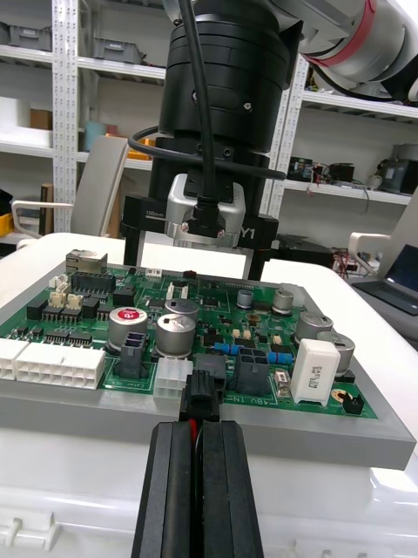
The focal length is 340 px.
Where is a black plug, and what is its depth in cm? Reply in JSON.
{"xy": [202, 396], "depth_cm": 11.4}
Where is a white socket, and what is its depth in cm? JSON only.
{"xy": [173, 376], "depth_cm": 13.5}
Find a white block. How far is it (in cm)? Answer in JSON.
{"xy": [316, 370], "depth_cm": 13.7}
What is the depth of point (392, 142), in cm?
276.8
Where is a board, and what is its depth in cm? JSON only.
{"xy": [209, 316], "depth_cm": 21.2}
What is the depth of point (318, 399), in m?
0.140
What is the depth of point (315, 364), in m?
0.136
